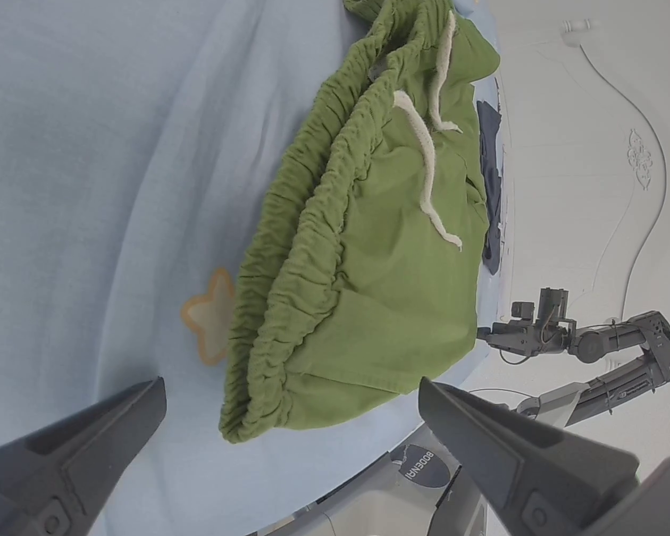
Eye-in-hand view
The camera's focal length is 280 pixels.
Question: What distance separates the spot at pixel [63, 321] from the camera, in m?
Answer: 0.058 meters

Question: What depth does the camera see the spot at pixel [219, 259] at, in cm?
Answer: 10.3 centimeters

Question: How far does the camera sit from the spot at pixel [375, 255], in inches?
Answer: 5.3 inches

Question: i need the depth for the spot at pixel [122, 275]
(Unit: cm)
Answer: 7.2 centimeters

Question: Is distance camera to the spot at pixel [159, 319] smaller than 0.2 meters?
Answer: Yes

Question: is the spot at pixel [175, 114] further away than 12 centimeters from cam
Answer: No

